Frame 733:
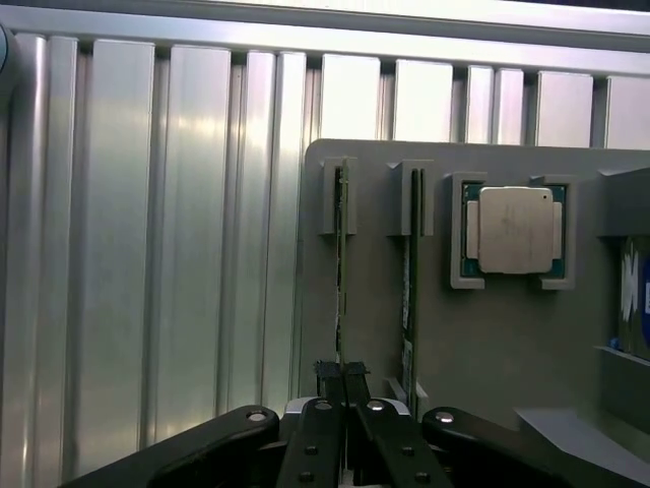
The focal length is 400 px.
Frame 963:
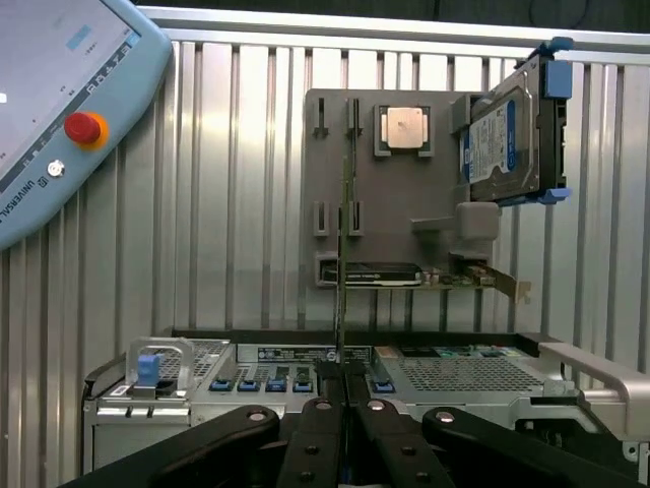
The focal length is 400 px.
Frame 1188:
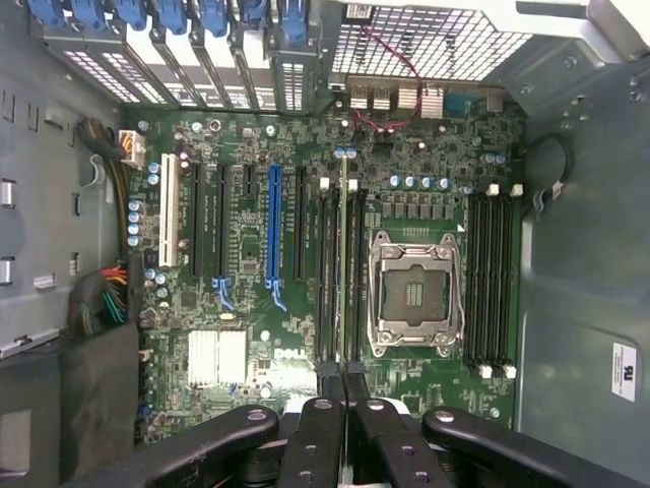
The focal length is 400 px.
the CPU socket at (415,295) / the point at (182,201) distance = 204 mm.
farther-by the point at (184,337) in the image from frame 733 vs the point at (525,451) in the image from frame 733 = 126 mm.
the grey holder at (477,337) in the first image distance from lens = 210 mm.
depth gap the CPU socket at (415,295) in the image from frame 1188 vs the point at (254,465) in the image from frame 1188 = 236 mm.
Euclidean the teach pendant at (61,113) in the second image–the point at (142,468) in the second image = 428 mm.
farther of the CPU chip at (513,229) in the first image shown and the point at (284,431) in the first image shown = The CPU chip at (513,229) in the first image shown.
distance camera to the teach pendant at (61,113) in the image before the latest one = 394 mm.
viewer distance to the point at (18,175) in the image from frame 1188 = 203 mm.
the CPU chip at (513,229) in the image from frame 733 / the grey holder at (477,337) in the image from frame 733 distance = 59 mm.
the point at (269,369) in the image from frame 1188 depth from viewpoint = 326 mm.
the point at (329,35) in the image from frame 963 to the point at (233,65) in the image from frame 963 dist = 112 mm.
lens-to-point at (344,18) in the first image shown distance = 214 mm.
